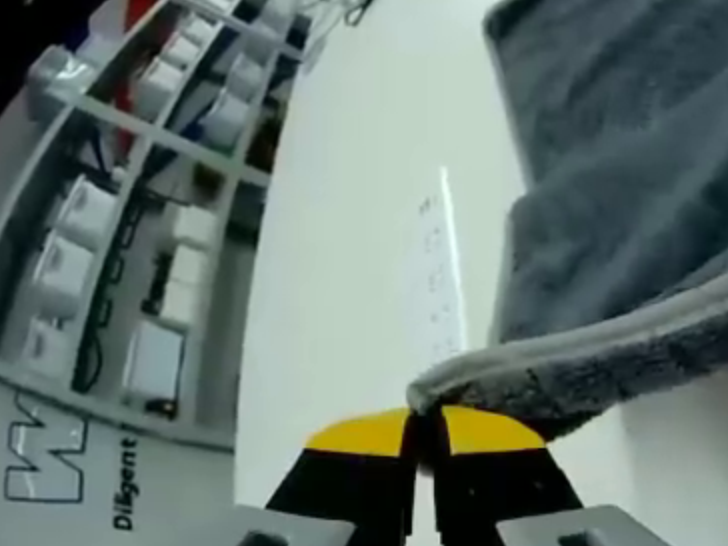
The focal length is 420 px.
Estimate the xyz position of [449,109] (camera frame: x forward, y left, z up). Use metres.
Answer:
(0.441, -0.093, 0.182)

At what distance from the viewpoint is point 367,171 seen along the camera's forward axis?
57.7 cm

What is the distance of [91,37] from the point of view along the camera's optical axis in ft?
7.152

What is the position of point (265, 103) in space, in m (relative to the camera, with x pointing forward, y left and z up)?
(3.375, 0.885, 1.429)

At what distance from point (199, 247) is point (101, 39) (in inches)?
66.93

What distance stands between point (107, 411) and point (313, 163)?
1.439 meters

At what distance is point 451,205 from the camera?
1.285 feet

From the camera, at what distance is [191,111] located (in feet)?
10.551

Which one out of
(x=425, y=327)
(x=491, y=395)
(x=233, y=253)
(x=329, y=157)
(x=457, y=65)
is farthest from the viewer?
(x=233, y=253)

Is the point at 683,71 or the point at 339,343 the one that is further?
the point at 339,343

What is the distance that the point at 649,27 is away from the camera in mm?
217

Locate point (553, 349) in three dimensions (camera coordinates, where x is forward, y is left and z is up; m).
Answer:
(0.103, -0.049, -0.021)

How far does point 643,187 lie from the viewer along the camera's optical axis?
0.166 meters

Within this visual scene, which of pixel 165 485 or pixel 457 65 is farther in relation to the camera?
pixel 165 485

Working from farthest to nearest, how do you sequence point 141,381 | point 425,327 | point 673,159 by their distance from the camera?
point 141,381, point 425,327, point 673,159

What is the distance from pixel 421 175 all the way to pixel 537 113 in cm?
17.1

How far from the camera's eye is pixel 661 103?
0.204m

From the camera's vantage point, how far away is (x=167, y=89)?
2405mm

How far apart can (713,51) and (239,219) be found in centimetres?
293.6

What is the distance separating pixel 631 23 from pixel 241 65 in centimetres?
337.5

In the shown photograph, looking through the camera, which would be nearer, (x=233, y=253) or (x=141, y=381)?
(x=141, y=381)

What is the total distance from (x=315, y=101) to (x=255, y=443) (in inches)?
30.64

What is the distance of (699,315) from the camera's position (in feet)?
0.243
